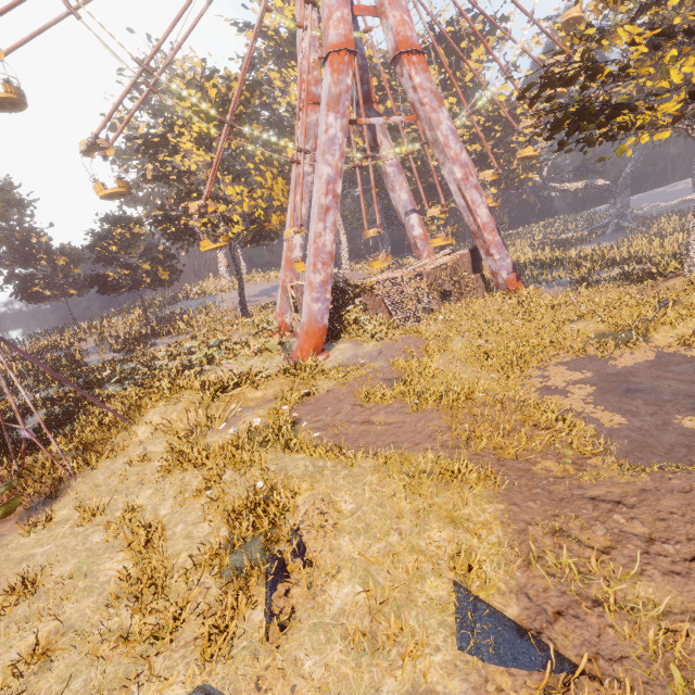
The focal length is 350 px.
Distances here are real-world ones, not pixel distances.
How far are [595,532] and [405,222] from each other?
88.4ft

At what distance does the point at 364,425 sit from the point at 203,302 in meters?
38.9

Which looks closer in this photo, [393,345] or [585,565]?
[585,565]

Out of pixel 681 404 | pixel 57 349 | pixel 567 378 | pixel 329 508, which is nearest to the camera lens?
pixel 329 508

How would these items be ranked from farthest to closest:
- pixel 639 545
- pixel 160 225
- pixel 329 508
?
pixel 160 225 > pixel 329 508 > pixel 639 545

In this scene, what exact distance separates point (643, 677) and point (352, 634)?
325 centimetres

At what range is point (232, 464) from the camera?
903 cm

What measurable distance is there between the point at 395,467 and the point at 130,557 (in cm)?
594

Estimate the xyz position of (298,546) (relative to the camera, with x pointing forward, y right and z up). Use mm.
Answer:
(6273, -892, -3597)

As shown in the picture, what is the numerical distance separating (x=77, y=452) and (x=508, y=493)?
53.4 ft

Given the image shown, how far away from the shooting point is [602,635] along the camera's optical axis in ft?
13.8

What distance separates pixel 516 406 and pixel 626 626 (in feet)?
20.2

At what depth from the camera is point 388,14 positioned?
1928 cm

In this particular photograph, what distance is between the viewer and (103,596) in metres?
6.50

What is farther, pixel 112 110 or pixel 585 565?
pixel 112 110

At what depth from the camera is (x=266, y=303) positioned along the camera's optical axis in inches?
1542

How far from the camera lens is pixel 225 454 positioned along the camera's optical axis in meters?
9.20

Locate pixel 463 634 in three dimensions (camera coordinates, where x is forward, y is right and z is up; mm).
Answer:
(4461, 1485, -3687)

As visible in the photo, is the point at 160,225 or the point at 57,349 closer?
the point at 160,225

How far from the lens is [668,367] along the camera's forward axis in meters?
11.5

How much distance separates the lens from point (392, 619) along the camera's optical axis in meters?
4.47

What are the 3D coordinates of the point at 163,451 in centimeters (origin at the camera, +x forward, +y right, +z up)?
(1176, -623, -351)

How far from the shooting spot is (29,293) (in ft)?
121
